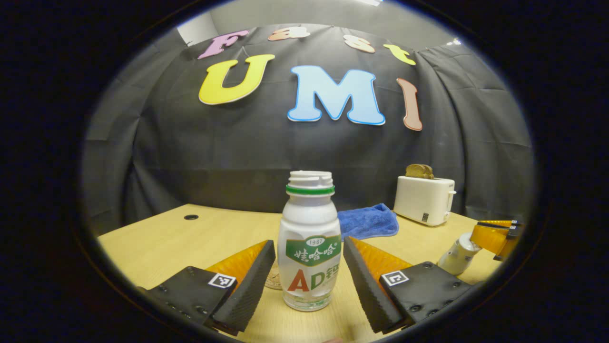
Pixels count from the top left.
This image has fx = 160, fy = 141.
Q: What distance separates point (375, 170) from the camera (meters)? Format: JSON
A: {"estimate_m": 0.580}
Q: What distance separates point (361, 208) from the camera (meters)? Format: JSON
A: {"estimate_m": 0.548}
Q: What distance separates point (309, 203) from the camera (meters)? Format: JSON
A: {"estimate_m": 0.115}
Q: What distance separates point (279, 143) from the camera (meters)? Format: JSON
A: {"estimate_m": 0.546}
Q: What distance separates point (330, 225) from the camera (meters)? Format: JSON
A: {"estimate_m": 0.114}
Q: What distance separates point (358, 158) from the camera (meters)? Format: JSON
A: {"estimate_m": 0.569}
